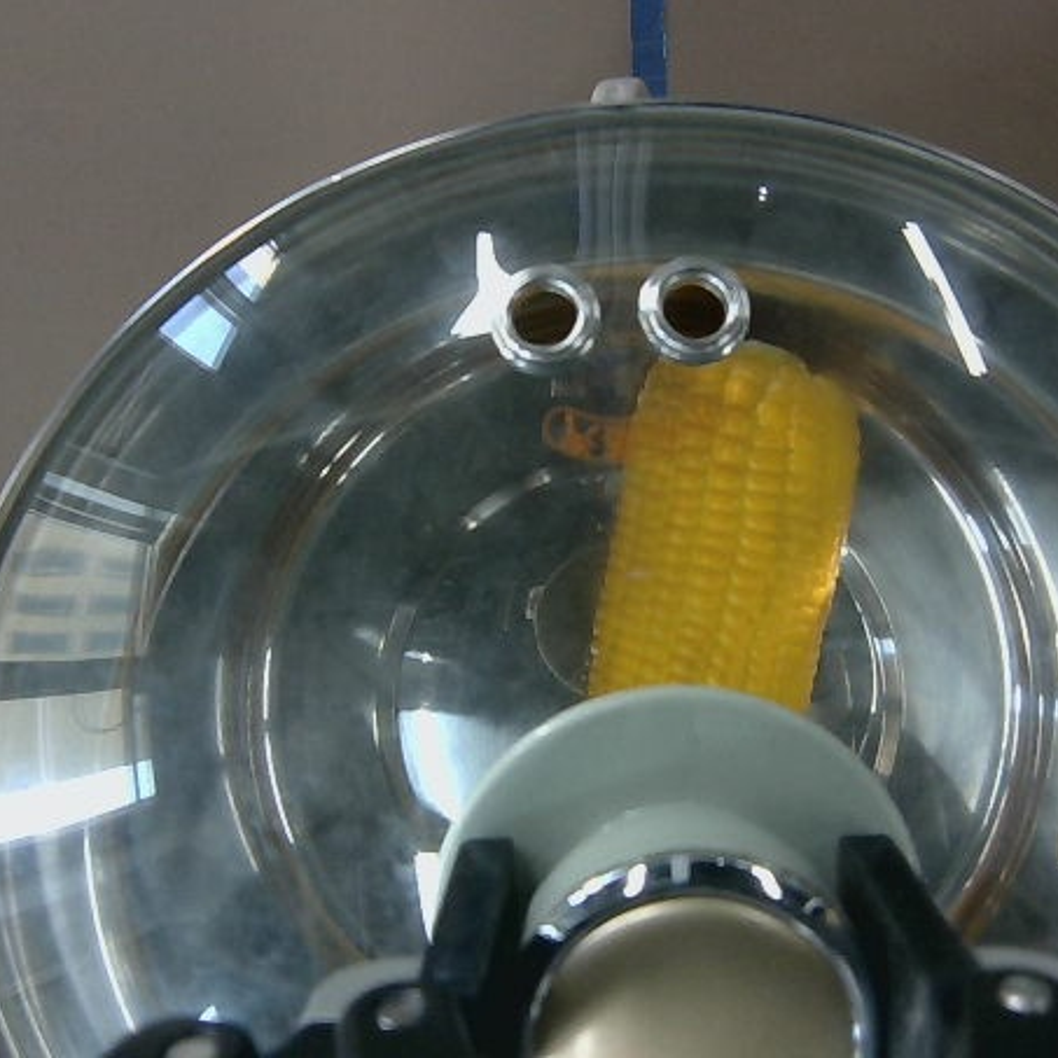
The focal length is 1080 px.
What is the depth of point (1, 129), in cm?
30.5
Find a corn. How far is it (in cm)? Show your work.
Location: (734, 545)
Edges: (617, 510), (844, 543)
Span in the image = sqrt((844 - 617)^2 + (543 - 510)^2) = 229 px
Physical span ≈ 4.9 cm
Distance = focal length * physical span / span in the image = 1080 * 4.9 / 229 = 23.1 cm
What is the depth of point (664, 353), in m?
0.219
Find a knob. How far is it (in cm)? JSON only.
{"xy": [694, 1000], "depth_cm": 12.4}
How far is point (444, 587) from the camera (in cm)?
28.1
